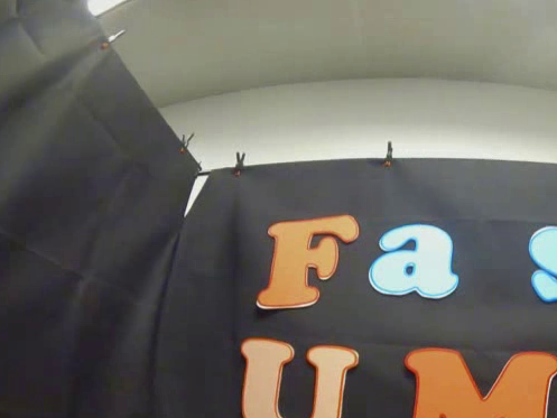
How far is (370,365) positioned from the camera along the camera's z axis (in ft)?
2.234

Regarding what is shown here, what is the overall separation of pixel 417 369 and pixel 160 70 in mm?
2659

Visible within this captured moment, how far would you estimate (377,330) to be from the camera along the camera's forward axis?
725mm

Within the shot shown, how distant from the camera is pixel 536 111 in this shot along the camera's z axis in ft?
5.318

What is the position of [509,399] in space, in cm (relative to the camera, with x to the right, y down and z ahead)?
(44.0, 42.1, 50.0)

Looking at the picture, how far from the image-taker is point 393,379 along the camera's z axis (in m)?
0.641

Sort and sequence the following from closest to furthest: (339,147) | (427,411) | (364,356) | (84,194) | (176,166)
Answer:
(427,411), (364,356), (84,194), (176,166), (339,147)

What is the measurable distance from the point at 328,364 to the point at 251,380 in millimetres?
207

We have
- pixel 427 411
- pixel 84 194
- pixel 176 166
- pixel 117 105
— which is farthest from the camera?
pixel 176 166

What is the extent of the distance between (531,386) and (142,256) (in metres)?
1.044

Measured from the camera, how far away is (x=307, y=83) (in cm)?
233.8

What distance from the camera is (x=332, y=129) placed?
79.77 inches

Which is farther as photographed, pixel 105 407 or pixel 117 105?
pixel 117 105

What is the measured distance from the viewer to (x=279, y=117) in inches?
87.89

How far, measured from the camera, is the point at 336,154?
1920 mm

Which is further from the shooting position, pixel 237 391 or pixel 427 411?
pixel 237 391

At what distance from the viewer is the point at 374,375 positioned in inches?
26.12

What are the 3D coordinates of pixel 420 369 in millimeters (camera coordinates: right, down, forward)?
(281, 372, 622)

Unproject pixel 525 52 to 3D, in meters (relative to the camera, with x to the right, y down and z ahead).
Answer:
(1.251, -1.119, 1.513)

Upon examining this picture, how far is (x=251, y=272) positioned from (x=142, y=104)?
732 mm

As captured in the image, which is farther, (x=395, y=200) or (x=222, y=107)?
(x=222, y=107)

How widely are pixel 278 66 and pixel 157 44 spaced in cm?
87.5

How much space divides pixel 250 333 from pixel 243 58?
2.059 m
